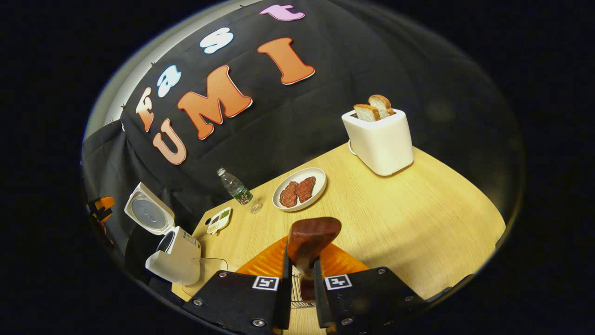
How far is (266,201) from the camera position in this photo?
58.2 centimetres

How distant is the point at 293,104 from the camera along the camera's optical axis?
0.600 metres

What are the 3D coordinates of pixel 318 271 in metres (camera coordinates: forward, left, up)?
(0.078, -0.013, -0.077)

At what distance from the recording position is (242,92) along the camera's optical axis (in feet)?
1.837

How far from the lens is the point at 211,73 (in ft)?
1.594

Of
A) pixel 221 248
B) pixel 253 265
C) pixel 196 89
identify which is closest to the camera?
pixel 253 265

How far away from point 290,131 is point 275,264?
0.641 meters

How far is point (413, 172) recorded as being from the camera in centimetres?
29.3

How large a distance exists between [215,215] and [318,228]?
0.791 m

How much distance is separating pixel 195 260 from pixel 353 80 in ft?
3.494

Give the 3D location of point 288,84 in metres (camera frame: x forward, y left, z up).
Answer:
(0.552, 0.043, 0.420)

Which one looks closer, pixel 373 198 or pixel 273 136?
pixel 373 198

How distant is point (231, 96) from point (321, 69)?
42.9 centimetres

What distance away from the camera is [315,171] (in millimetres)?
535

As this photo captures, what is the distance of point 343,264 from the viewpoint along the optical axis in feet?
0.280

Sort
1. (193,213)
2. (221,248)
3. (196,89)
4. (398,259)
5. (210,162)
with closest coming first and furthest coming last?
(398,259) < (221,248) < (196,89) < (210,162) < (193,213)

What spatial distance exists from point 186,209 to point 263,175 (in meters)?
0.832

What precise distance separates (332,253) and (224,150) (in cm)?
75.9

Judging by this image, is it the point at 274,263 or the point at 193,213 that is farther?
the point at 193,213

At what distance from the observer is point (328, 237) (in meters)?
0.077

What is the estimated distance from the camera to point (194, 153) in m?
0.713

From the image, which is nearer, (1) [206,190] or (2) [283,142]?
(2) [283,142]

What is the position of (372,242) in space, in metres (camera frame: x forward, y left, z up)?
(0.224, -0.137, -0.151)
